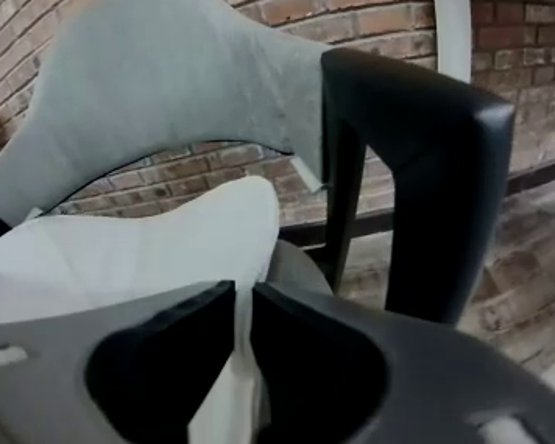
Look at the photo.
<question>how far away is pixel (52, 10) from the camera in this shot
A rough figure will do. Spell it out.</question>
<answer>Two hundred thirty-four millimetres</answer>
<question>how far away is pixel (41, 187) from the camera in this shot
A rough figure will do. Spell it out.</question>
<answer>Two hundred fifty-five millimetres</answer>
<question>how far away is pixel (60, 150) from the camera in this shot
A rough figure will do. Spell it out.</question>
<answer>Two hundred fifty-five millimetres</answer>
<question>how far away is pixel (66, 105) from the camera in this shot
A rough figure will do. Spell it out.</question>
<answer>Two hundred thirty-two millimetres</answer>
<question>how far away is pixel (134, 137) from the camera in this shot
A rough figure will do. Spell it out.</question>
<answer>Two hundred eighty-seven millimetres</answer>
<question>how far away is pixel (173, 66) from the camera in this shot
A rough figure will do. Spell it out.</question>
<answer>Two hundred twenty-seven millimetres</answer>
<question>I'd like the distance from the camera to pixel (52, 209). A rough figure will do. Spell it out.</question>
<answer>Two hundred eighty-six millimetres</answer>
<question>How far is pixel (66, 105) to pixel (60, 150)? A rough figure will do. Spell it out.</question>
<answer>Seventy-one millimetres</answer>
